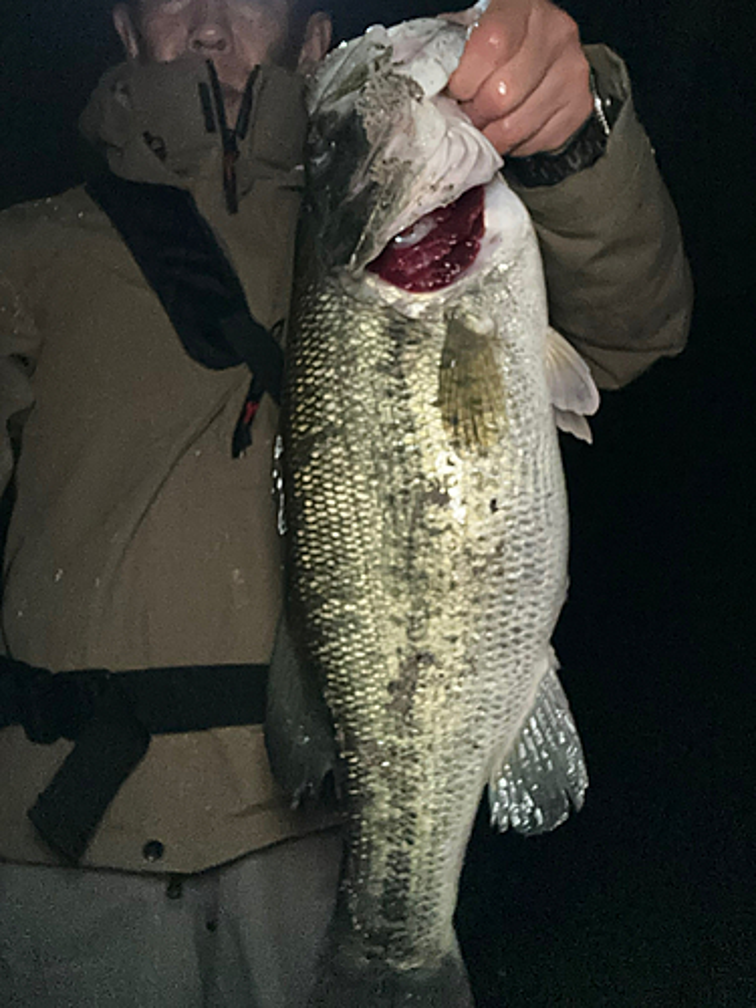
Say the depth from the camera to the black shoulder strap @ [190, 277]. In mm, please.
1031
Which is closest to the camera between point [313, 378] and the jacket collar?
point [313, 378]
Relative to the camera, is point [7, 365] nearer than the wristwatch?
no
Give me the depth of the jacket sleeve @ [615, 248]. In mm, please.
950
